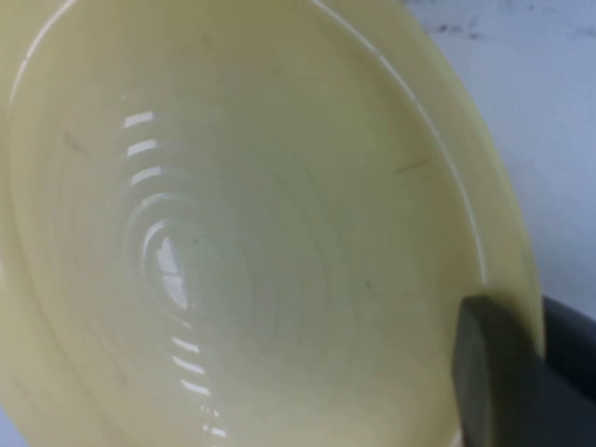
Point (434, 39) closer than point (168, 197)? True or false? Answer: true
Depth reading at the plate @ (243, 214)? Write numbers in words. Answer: fifteen centimetres
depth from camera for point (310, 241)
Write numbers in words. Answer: fifteen centimetres
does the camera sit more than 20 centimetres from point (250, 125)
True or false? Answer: false
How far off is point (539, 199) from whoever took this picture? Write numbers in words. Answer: fourteen centimetres
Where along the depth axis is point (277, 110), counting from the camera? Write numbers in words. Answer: fourteen centimetres
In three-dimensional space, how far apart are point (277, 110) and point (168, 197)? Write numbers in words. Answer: four centimetres
